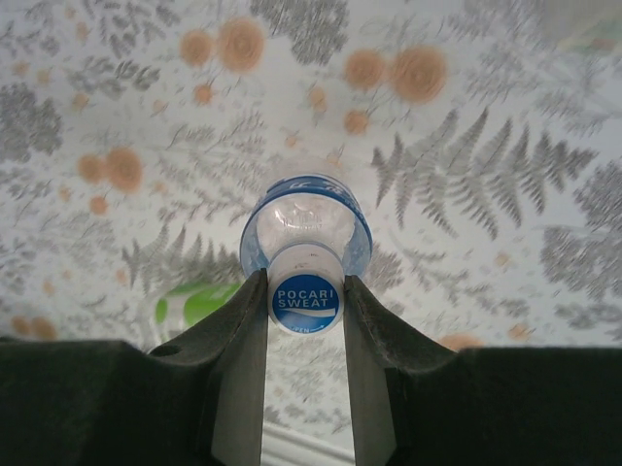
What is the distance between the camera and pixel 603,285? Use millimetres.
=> The camera is 290 millimetres from pixel 603,285.
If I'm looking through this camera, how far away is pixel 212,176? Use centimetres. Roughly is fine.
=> Somewhere near 36 centimetres.
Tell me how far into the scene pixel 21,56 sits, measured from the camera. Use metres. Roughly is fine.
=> The depth is 0.38 metres.
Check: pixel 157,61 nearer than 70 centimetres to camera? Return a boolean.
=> True
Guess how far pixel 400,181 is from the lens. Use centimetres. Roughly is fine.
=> Estimated at 31 centimetres.
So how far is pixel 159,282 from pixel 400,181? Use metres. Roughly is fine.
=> I'd say 0.27 metres.
